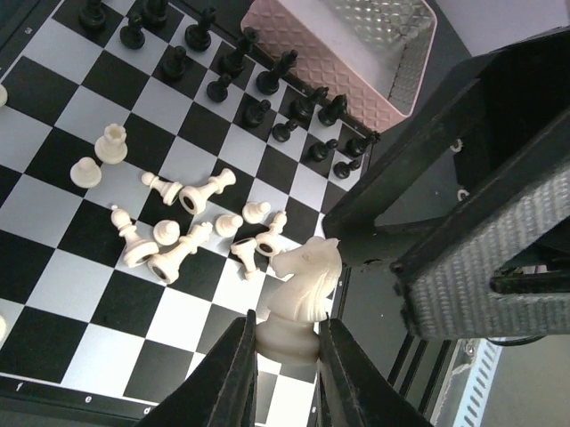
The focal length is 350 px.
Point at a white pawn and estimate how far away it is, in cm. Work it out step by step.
Location: (85, 173)
Endpoints: (74, 183), (97, 165)
Apparent span = √((97 - 74)² + (183 - 165)²) = 29 px
Physical span ≈ 1.6 cm
Distance from the camera = focal length · physical span / apparent span = 350 · 1.6 / 29 = 19.3 cm
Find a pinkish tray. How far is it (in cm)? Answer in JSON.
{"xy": [365, 49], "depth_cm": 40.0}
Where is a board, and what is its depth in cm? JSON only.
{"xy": [103, 338], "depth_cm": 19.1}
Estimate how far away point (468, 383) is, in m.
0.363
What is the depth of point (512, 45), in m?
0.107
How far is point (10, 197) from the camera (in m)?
0.183
